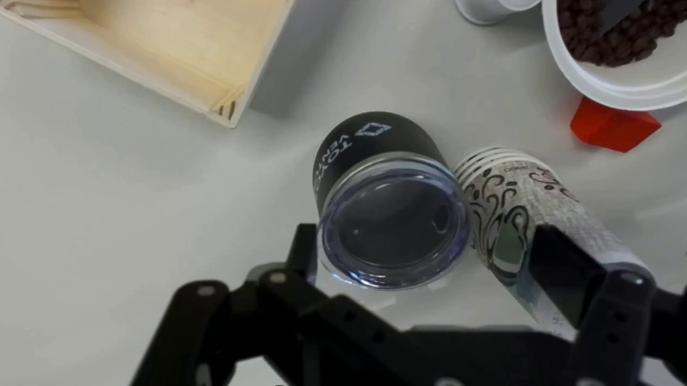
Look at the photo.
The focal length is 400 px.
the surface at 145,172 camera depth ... 306 mm
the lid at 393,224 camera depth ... 208 mm
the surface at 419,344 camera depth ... 86 mm
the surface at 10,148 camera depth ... 291 mm
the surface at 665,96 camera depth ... 254 mm
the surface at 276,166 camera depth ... 311 mm
